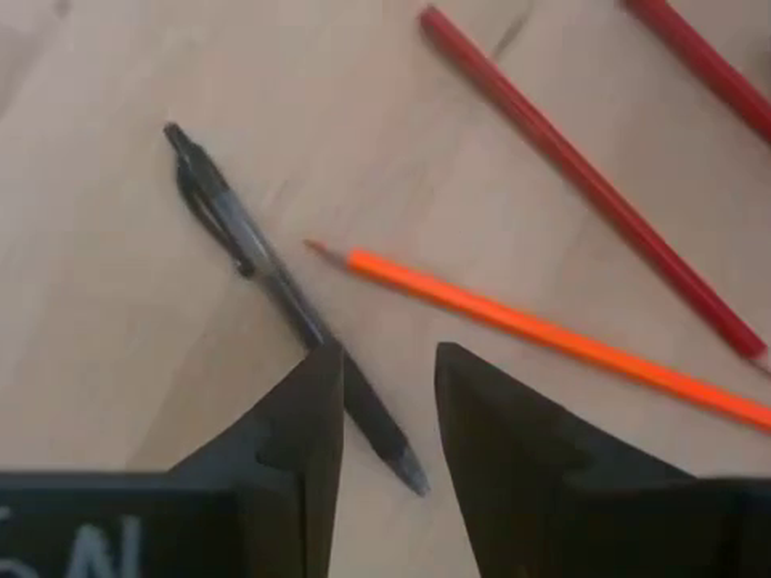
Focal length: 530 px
If the photo were read like a map with north at the top, which of the red pencil at x=447, y=37 or the orange pencil at x=360, y=262 would be further south?
Answer: the orange pencil
If you crop this photo from the top edge downward, is the orange pencil at x=360, y=262 the last of the two to be cut away, compared with the red pencil at x=447, y=37?
Answer: yes
